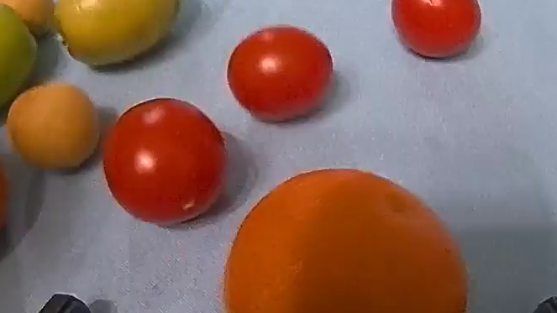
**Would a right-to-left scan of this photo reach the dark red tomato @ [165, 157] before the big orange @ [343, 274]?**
no

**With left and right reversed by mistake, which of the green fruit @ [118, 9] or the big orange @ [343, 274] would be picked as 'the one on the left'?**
the big orange

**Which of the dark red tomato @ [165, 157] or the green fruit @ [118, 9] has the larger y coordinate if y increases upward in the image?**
the green fruit

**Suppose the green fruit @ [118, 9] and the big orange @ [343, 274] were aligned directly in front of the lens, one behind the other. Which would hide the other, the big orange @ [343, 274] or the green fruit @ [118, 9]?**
the big orange

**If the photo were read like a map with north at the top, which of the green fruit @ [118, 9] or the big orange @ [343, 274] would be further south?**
the big orange

